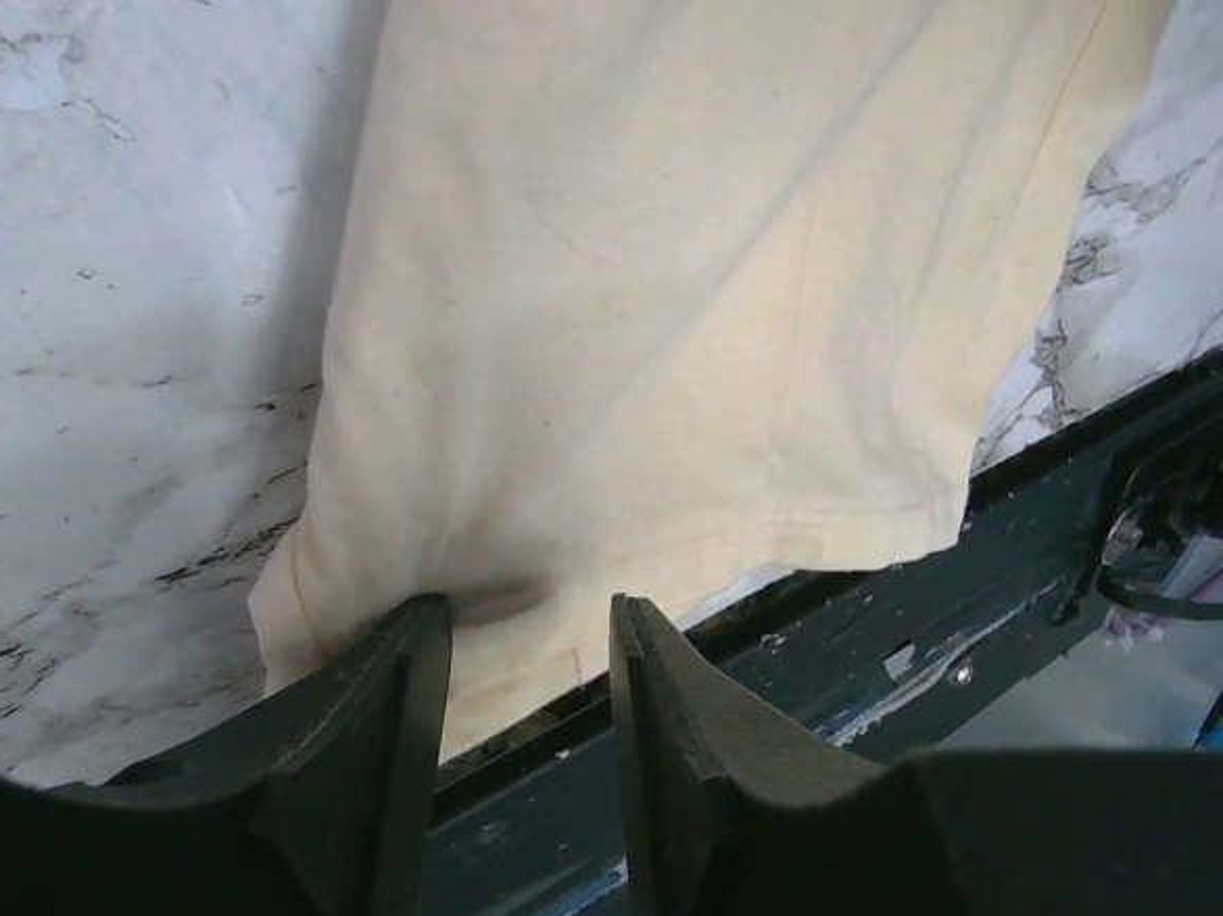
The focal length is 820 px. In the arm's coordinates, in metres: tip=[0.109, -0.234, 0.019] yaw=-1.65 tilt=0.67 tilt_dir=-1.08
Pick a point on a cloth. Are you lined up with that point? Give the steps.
Cloth: pixel (696, 276)
Where the gripper would land if lowered straight down: (489, 579)
Offset right in the picture ≈ 0.047 m
Offset up in the picture ≈ 0.052 m
Picture right, in the arm's axes = (cos(yaw), sin(yaw)) = (cos(-1.65), sin(-1.65)) = (-0.079, -0.997)
Picture up, in the arm's axes = (-sin(yaw), cos(yaw)) = (0.997, -0.079)
Move = offset right × picture right + offset up × picture up = 0.047 × (-0.079, -0.997) + 0.052 × (0.997, -0.079) = (0.048, -0.051) m
Goal = tip + move = (0.109, -0.234) + (0.048, -0.051) = (0.157, -0.285) m
Distance to move = √(0.048² + (-0.051)²) = 0.070 m
Lined up (within 0.02 m)? 0.070 ≥ 0.02, so no
